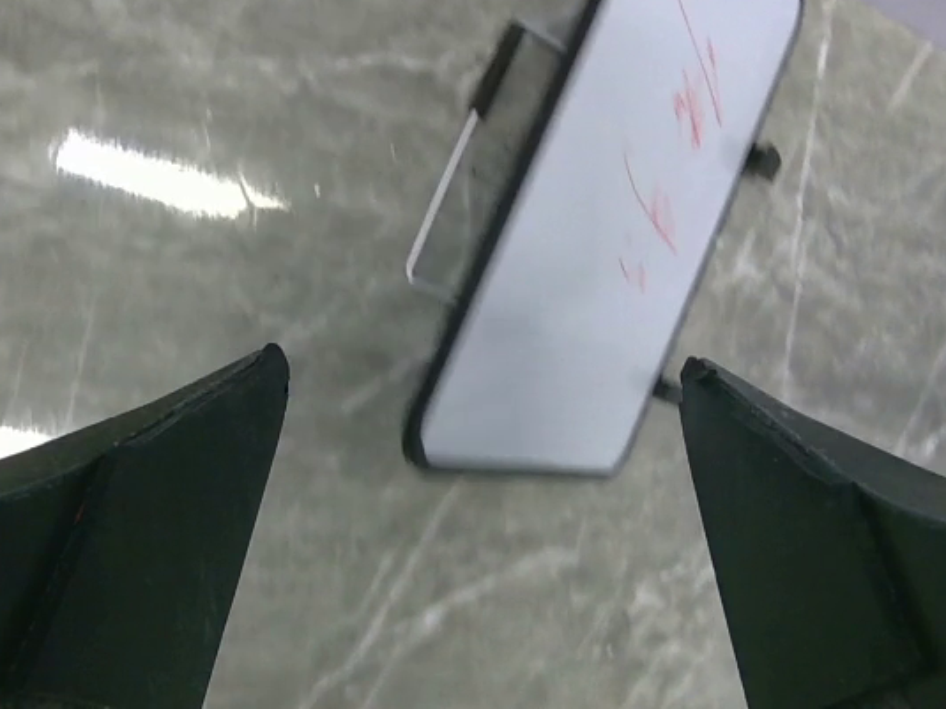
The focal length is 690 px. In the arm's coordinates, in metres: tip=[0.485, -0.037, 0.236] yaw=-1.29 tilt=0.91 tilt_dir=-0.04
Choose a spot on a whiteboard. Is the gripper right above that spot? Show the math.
Whiteboard: pixel (626, 197)
Spot straight below the gripper: (338, 309)
Offset right in the image ~ 0.100 m
Offset up in the image ~ 0.051 m
Image right, in the arm's axes = (cos(yaw), sin(yaw)) = (cos(-1.29), sin(-1.29)) = (0.277, -0.961)
Image up, in the arm's axes = (-sin(yaw), cos(yaw)) = (0.961, 0.277)
Move = offset right * image right + offset up * image up = 0.100 * (0.277, -0.961) + 0.051 * (0.961, 0.277) = (0.077, -0.082) m
New position = tip + move = (0.485, -0.037) + (0.077, -0.082) = (0.562, -0.119) m
Distance to move = sqrt(0.077**2 + (-0.082)**2) = 0.112 m
Lined up (within 0.02 m)? 0.112 >= 0.02, so no
